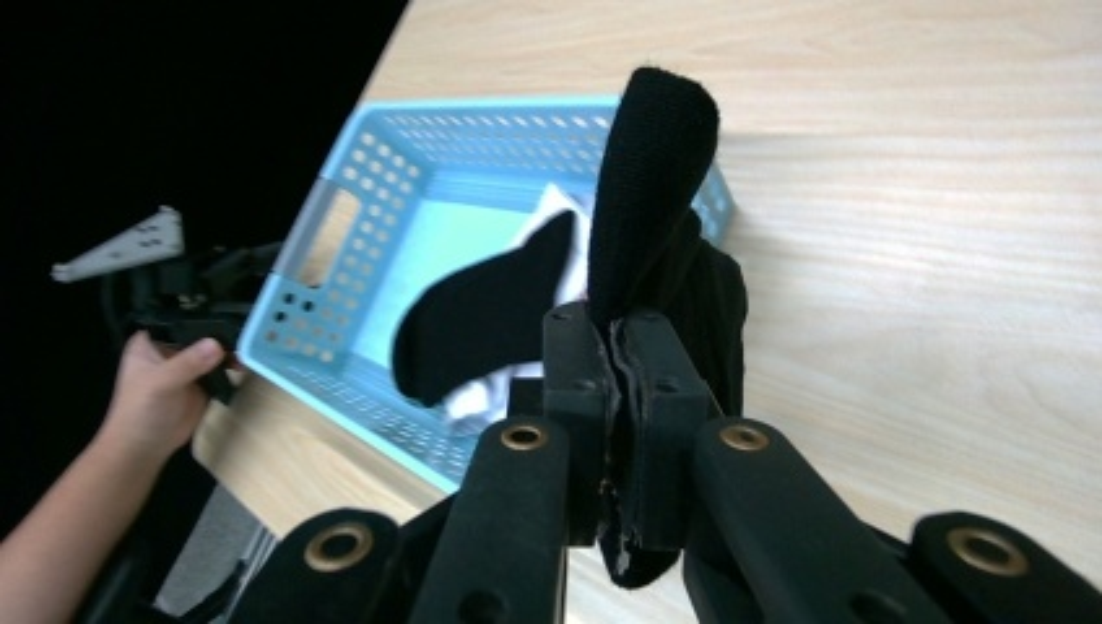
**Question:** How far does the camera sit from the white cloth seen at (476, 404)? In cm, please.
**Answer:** 34.0cm.

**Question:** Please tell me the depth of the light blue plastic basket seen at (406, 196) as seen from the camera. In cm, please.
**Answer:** 46.5cm.

